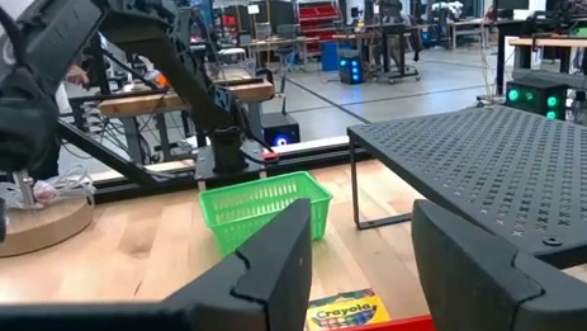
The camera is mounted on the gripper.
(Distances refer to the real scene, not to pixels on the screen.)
The estimated distance from the spot at 334,322 to the spot at 515,116 is 12.2 inches.
Out of the spot at 541,221 and the spot at 505,161, the one further from the camera is the spot at 505,161.
From the viewpoint of this photo, the spot at 143,29 is 18.9 inches away.
